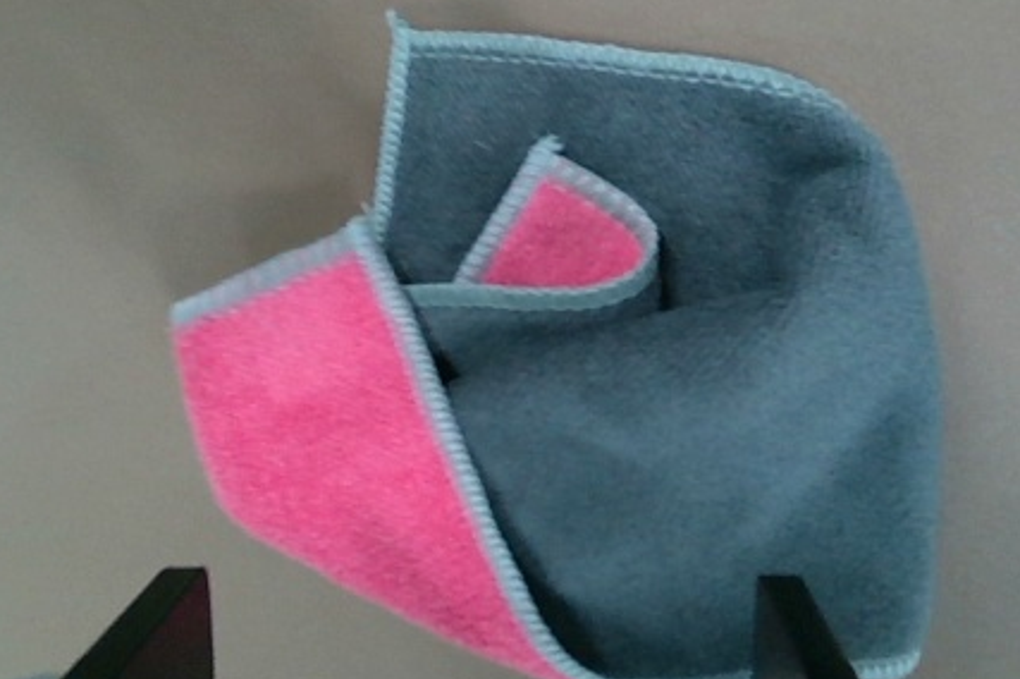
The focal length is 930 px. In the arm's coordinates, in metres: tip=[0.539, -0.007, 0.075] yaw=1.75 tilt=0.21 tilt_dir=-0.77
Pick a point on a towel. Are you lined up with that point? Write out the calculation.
Towel: at (607, 376)
Going straight down, the gripper lands at: (546, 450)
Error right in the picture ≈ 0.015 m
Error up in the picture ≈ 0.020 m
Picture right, in the arm's axes = (cos(yaw), sin(yaw)) = (cos(1.75), sin(1.75)) = (-0.178, 0.984)
Picture up, in the arm's axes = (-sin(yaw), cos(yaw)) = (-0.984, -0.178)
Move = error right * picture right + error up * picture up = 0.015 * (-0.178, 0.984) + 0.020 * (-0.984, -0.178) = (-0.022, 0.011) m
Target = tip + move = (0.539, -0.007) + (-0.022, 0.011) = (0.517, 0.004) m
Distance to move = sqrt((-0.022)^2 + 0.011^2) = 0.025 m
Lined up (within 0.02 m)? 0.025 >= 0.02, so no
